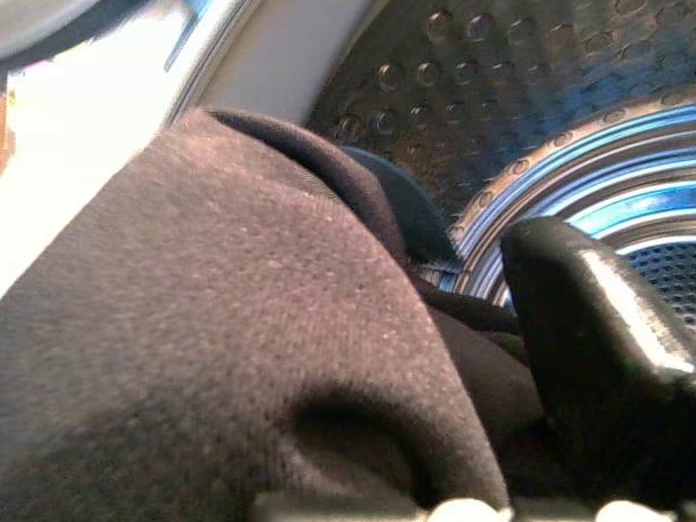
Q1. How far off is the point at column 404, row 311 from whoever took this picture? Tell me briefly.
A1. Maybe 6.1 centimetres.

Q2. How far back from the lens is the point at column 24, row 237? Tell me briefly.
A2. The camera is 18.3 centimetres from the point at column 24, row 237.

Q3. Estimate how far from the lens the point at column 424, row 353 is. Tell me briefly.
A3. 5.9 centimetres.

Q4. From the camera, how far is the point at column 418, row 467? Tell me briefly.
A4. About 5.8 centimetres.

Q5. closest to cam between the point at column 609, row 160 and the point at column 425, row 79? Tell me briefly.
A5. It looks like the point at column 425, row 79 is nearer.

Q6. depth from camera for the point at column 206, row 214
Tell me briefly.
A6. Roughly 6.2 centimetres from the viewpoint.

